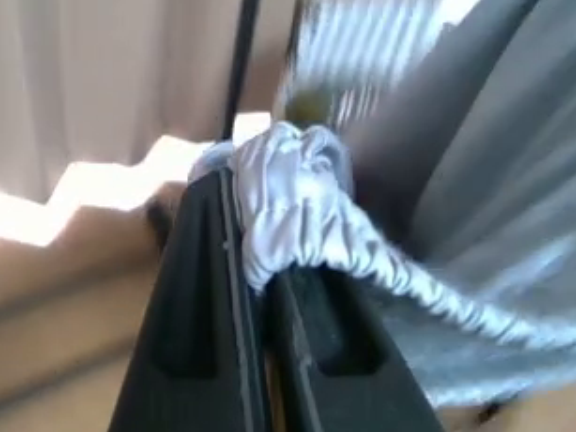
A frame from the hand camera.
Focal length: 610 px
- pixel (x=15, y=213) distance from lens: 41.5 in
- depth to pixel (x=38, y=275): 40.1 in
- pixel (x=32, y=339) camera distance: 37.1 in
